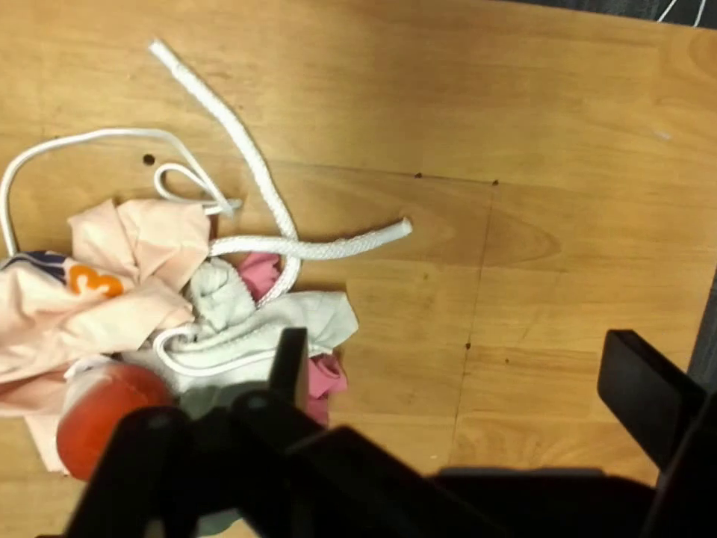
Is the surface at (x=35, y=138) further back in the scene than the surface at (x=499, y=257)? Return a boolean.
False
Could you figure out which of the surface at (x=547, y=421) and the surface at (x=272, y=205) is farther away?
surface at (x=547, y=421)
Depth reading at the surface at (x=414, y=205) (mm)? Digits only.
474
Does the gap between the lens and the surface at (x=28, y=504) exceed 300 mm? Return a boolean.
True
